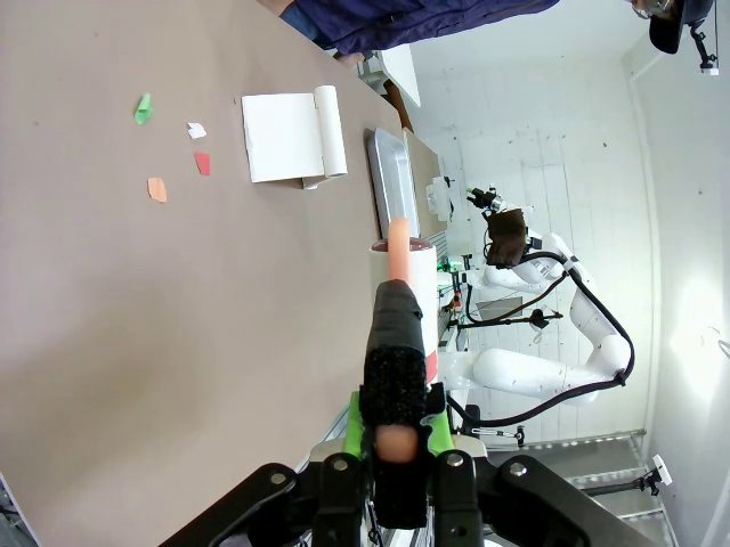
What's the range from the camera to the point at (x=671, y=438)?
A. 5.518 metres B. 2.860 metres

B.

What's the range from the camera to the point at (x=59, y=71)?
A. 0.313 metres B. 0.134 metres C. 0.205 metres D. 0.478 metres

C.

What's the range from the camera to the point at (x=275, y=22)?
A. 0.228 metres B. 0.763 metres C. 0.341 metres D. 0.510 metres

D.

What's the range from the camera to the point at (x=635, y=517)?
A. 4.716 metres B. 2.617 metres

B.

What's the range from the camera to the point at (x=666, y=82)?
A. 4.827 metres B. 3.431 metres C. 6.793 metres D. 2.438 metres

D.

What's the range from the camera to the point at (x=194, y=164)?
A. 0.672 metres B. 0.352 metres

B.

